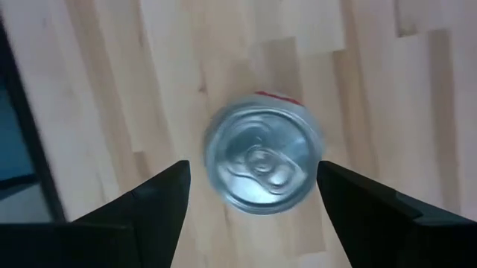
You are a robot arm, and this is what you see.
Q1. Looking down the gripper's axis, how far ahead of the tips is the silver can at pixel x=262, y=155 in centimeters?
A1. 0.6

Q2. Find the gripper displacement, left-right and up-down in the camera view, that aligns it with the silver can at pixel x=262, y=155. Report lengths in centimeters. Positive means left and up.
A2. -0.1, 0.6

